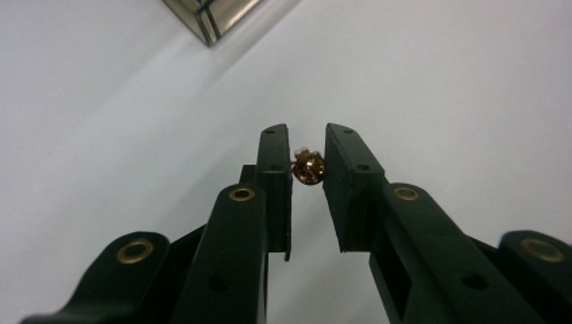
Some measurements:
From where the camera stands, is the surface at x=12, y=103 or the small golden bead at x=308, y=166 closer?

It looks like the small golden bead at x=308, y=166 is nearer.

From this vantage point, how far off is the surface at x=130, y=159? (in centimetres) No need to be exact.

Approximately 15 centimetres.

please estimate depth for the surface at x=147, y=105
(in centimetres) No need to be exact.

I'd say 16 centimetres.

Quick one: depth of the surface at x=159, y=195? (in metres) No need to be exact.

Around 0.15 metres.

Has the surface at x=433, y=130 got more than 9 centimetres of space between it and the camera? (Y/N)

Y.

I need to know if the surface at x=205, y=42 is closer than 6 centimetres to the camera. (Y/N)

N.

